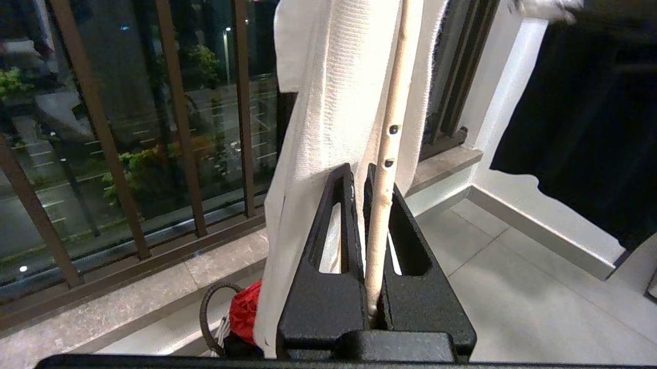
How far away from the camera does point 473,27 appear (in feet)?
3.475

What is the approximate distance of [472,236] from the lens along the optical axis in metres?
1.379

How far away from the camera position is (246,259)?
825 mm

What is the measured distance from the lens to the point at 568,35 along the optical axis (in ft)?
1.970

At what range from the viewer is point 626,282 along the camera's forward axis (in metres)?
1.241

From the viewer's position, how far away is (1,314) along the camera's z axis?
2.028 feet

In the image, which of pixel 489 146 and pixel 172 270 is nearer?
pixel 172 270

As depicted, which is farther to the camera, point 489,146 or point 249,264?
point 489,146

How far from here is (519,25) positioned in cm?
107.7

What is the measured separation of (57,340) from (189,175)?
1.310ft

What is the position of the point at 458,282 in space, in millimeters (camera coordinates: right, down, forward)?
(459, 333, 1186)

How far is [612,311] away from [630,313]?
5.2 centimetres

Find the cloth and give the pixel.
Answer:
[333,103]

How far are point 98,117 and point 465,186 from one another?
1395 millimetres

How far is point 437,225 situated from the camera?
140.8cm

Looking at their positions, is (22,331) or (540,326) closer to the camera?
(22,331)

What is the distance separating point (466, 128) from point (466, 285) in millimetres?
624

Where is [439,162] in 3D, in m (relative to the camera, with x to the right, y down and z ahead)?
(0.421, -0.104, 1.280)
